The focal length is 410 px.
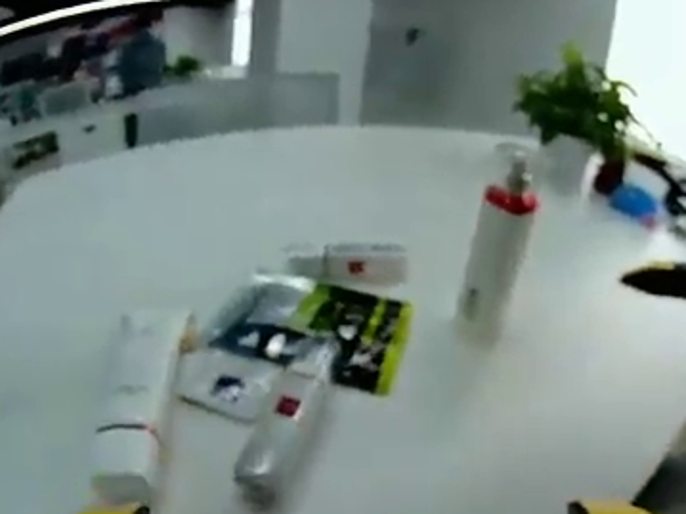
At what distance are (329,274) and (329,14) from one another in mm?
2665

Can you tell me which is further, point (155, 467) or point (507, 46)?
point (507, 46)

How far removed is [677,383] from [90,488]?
515mm

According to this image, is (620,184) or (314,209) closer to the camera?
(314,209)

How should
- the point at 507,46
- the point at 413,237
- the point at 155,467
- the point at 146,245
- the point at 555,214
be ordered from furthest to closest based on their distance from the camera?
1. the point at 507,46
2. the point at 555,214
3. the point at 413,237
4. the point at 146,245
5. the point at 155,467

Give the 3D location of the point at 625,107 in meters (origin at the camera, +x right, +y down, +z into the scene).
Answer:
(0.716, -0.429, 0.817)

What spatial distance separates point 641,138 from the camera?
96.5cm

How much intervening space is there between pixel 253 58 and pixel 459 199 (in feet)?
8.616

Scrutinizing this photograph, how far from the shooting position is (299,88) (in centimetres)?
190.9

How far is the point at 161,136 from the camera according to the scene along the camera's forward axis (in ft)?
3.628

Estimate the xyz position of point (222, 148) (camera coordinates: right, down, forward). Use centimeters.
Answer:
(-28.0, -26.6, 91.3)

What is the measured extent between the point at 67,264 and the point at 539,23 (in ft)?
9.139

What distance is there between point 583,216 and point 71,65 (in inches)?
194.50

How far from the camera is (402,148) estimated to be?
99.7 centimetres

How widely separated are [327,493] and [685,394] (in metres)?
0.363

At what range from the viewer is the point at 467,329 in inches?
13.48

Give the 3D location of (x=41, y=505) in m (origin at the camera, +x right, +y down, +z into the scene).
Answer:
(-0.190, 0.139, 0.161)

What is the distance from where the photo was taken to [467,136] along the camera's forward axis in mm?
1331

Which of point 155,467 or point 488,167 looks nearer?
point 155,467

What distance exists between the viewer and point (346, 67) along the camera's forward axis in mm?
2748

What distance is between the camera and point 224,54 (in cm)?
501.1

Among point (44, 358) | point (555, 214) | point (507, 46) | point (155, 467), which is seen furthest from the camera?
point (507, 46)

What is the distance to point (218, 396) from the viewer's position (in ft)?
0.847
